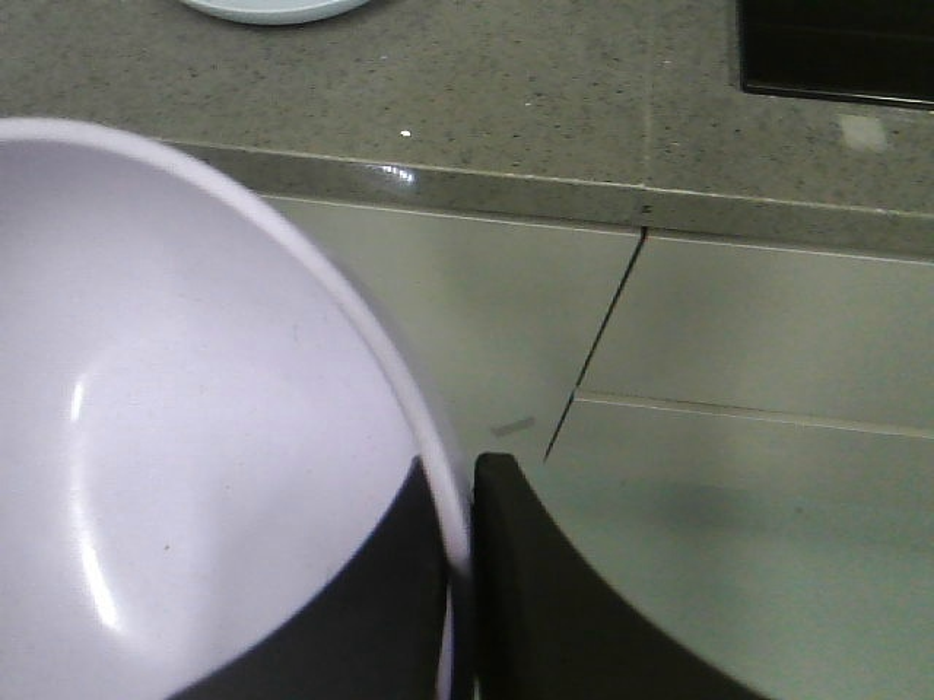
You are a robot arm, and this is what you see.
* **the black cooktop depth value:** 20 inches
